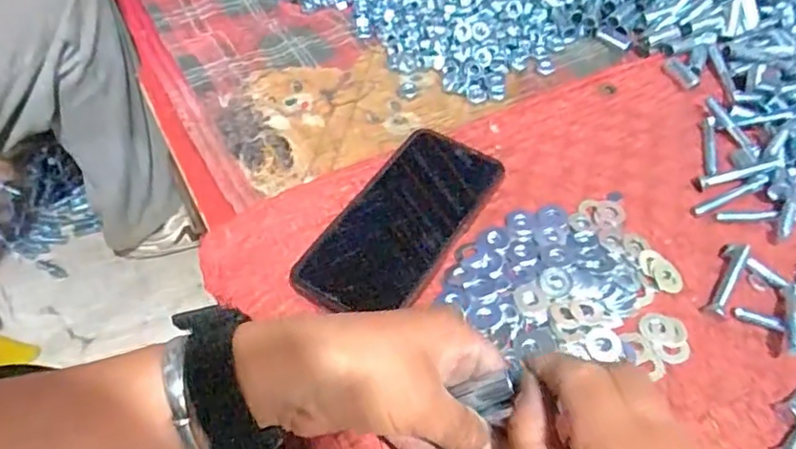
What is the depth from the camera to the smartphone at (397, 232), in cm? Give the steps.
Edges: (469, 148), (330, 310)
True size across the line of sight: about 15.1 cm
Apparent size = sqrt((469 - 330)^2 + (310 - 148)^2) = 213 px
Focal length: about 590 px
Depth = focal length * true size / apparent size = 590 * 15.1 / 213 = 41.8 cm
